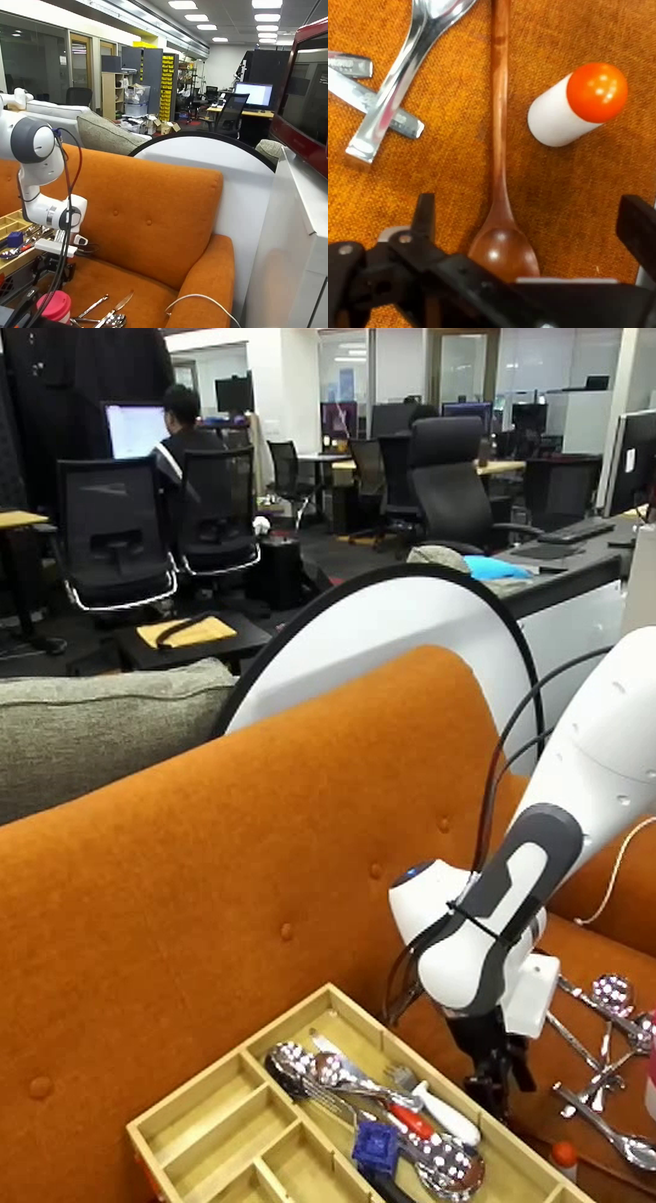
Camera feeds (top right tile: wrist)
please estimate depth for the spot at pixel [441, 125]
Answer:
about 20.1 cm
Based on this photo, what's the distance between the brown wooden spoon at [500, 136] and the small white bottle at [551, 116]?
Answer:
about 3.7 cm
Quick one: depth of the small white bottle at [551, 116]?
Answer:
about 17.8 cm
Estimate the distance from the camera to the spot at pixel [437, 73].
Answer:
about 20.6 cm
